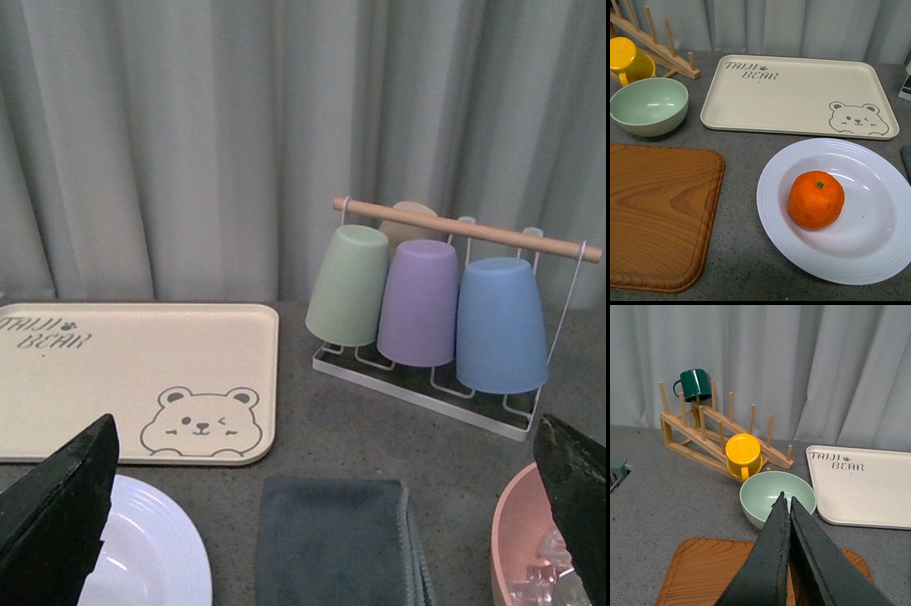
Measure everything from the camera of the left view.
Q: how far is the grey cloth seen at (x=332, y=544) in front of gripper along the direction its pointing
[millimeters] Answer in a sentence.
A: Looking down the gripper's axis, the fingertips are behind the grey cloth seen at (x=332, y=544) by 162 millimeters.
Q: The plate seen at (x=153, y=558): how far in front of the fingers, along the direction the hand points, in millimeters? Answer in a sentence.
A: Along the tool axis, the plate seen at (x=153, y=558) sits beyond the tool tip by 147 millimeters.
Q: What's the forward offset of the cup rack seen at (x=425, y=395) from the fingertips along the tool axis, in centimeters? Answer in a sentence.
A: The axial distance from the jaws to the cup rack seen at (x=425, y=395) is 33.0 centimeters.
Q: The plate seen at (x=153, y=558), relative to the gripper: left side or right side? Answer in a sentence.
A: To line up with the plate seen at (x=153, y=558), the gripper must shift left.
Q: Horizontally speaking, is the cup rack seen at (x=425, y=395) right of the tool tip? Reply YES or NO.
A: YES
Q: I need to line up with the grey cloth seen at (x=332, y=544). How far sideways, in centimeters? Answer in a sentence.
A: Taken left-right from the claw, the grey cloth seen at (x=332, y=544) is located 3.4 centimeters to the right.
